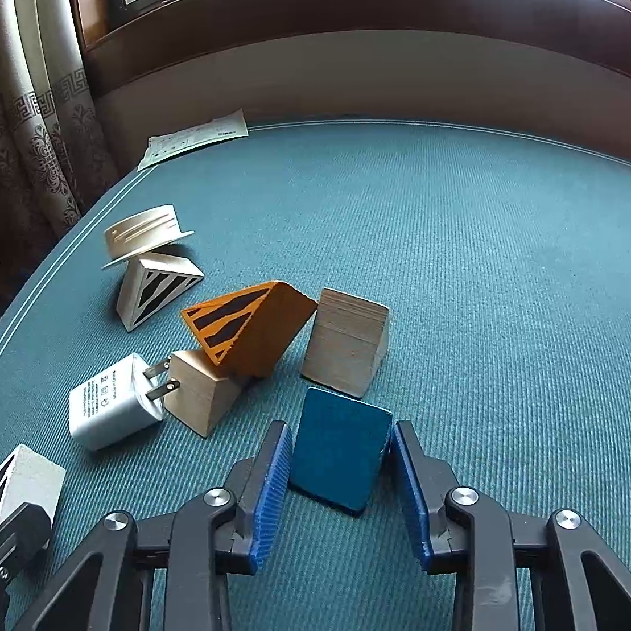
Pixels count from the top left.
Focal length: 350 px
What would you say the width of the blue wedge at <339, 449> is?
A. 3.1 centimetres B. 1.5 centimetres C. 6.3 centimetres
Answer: A. 3.1 centimetres
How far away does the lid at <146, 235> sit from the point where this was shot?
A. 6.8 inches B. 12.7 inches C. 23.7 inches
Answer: A. 6.8 inches
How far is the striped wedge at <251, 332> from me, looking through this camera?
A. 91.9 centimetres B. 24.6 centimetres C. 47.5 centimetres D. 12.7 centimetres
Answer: D. 12.7 centimetres
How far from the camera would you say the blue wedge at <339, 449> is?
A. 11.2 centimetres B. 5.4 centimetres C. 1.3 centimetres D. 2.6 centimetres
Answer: A. 11.2 centimetres
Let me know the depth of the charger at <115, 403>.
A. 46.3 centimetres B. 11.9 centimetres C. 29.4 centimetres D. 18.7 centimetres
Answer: B. 11.9 centimetres
